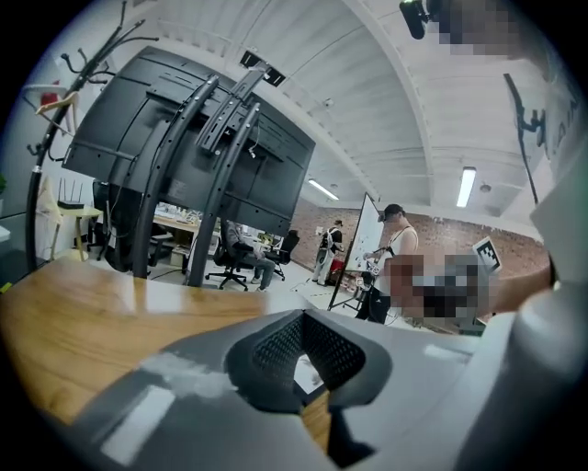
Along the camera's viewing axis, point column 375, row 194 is 3.18 m out.
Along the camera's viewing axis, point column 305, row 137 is 0.75 m out.
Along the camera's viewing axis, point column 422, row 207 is 2.55 m out.
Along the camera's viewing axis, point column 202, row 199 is 0.46 m out.
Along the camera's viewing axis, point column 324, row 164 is 2.78 m out.
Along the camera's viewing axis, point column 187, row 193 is 0.43 m out.
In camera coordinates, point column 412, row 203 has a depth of 2.80 m.
